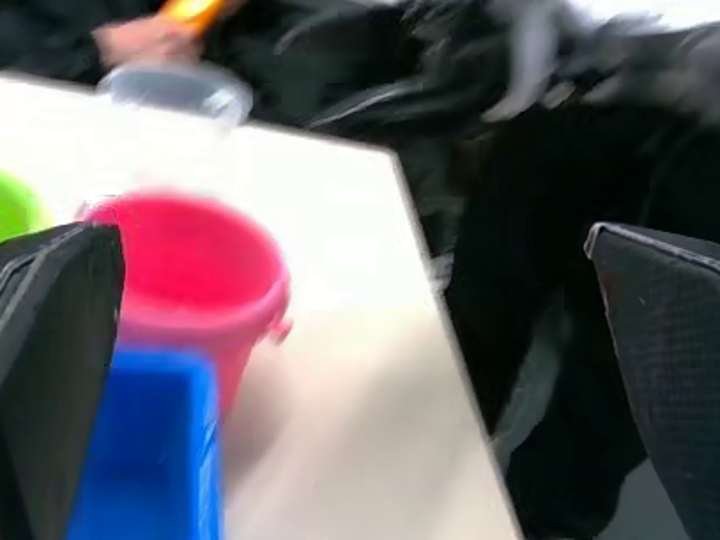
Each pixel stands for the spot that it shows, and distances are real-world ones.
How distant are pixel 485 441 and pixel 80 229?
35.1 cm

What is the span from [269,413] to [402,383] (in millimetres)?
90

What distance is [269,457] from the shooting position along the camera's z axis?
13.59 inches

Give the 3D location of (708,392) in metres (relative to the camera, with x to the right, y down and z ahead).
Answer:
(0.037, 0.013, 0.077)

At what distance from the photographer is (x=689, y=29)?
367 mm

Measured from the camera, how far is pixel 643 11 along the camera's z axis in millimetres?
366

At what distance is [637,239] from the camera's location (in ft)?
0.31

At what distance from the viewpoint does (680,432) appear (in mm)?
82

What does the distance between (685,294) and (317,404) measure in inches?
12.55

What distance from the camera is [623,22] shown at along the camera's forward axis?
0.36 meters

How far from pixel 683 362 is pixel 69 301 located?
6.9 cm

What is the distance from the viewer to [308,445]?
0.36m

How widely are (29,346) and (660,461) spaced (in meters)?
0.07

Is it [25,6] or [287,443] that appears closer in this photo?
[287,443]

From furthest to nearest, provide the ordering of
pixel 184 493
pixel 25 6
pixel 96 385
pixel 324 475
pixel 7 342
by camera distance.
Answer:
pixel 25 6
pixel 324 475
pixel 184 493
pixel 96 385
pixel 7 342

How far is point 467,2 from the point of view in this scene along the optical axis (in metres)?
0.35

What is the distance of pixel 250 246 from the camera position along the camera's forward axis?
1.200ft

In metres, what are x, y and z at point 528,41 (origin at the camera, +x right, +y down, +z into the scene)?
(0.083, -0.114, 0.357)

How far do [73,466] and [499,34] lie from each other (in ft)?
1.08

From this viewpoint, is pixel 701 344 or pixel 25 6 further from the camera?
pixel 25 6

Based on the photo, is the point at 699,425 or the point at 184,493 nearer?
the point at 699,425

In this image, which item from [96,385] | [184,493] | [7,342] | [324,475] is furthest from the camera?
[324,475]

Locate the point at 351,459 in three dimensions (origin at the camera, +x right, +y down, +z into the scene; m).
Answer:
(-0.005, 0.098, 0.362)
